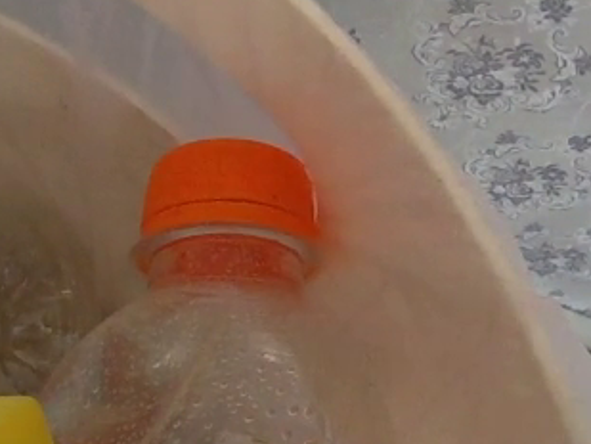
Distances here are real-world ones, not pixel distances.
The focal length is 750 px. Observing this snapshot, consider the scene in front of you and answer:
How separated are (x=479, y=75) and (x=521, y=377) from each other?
0.23 metres

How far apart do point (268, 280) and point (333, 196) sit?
17 millimetres

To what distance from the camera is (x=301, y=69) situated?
0.372 ft

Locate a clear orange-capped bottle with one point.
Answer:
(217,370)

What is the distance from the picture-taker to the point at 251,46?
0.383 ft

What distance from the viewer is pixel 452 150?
35.8 centimetres

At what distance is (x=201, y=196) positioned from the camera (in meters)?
0.12

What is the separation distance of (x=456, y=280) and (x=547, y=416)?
2.2 cm

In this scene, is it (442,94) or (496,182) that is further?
(496,182)

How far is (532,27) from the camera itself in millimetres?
272

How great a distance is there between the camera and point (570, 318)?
484 mm

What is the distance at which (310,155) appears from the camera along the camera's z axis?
12.2 cm

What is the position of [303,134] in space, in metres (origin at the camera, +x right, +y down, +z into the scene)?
(0.001, -0.014, 0.120)

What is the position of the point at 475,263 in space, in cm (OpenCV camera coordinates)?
(2.5, 0.6, 10.2)

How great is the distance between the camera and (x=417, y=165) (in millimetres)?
105

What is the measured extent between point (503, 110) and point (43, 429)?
0.857 feet
